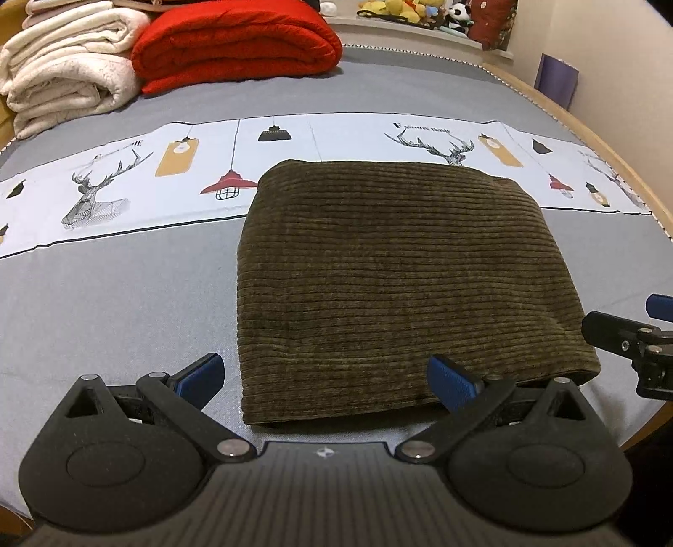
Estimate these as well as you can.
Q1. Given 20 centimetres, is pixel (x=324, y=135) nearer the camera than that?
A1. No.

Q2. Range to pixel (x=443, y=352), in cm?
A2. ~20.2 centimetres.

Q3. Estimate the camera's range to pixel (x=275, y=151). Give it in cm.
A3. ~45.8 centimetres.

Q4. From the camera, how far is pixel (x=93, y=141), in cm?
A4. ~51.6 centimetres.

